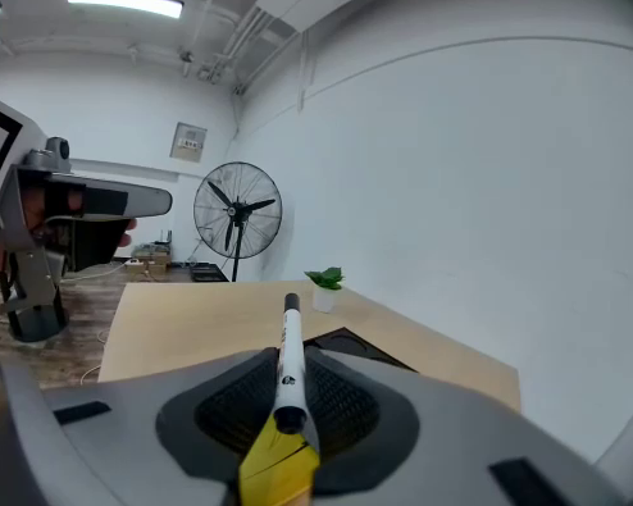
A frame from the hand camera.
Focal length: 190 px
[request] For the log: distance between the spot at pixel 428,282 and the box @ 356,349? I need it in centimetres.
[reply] 54.2 centimeters.
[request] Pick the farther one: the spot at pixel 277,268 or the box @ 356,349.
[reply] The spot at pixel 277,268.
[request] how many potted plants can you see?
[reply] there's one potted plant.
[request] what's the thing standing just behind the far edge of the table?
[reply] it's a black fan on a stand.
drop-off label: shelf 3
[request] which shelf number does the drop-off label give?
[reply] it gives shelf 3.
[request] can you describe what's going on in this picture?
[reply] a gripper is holding a white marker with dark ends in front of a light wooden table. a small potted plant and a flat black item sit on the table, and a big black fan stands behind it by the white walls. another gripper-like device with someone's hand on it is visible at the left.
